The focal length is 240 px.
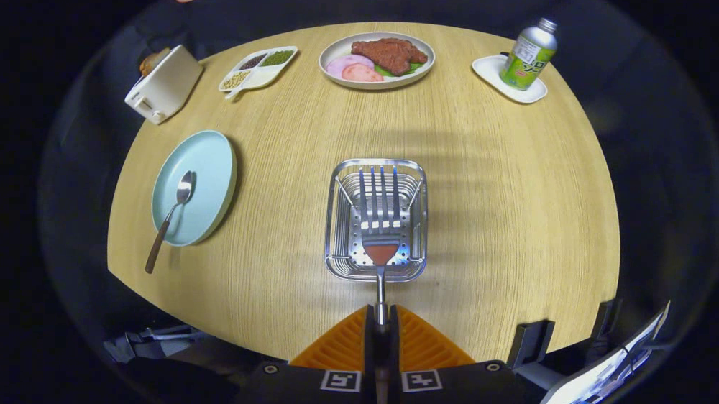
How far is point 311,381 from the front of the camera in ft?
0.187

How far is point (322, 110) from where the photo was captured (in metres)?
0.336

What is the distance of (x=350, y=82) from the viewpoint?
0.317m

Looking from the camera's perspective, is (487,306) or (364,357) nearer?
(364,357)

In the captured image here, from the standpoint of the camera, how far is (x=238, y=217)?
30.7 centimetres

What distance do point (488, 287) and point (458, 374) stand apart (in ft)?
0.725

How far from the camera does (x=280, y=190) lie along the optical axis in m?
0.309

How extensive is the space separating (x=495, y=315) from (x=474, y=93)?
37.9 centimetres

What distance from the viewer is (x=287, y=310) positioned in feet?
0.857

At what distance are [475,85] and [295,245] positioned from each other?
15.68 inches

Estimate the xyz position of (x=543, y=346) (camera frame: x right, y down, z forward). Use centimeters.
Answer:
(22.7, 20.8, 17.0)

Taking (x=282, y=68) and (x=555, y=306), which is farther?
(x=282, y=68)

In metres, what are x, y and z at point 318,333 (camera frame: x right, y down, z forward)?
(-0.055, 0.184, 0.246)

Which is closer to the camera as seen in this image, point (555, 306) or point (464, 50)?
point (555, 306)

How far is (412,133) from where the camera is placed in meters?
0.303

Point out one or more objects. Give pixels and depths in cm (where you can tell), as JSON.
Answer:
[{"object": "pale blue plate", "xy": [204, 161], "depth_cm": 33.5}, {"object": "wire cutlery holder", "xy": [377, 222]}, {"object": "spoon", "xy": [170, 218]}, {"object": "wooden table", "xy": [506, 182], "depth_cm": 26.6}]

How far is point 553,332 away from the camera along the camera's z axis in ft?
0.628

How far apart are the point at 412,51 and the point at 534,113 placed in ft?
0.811
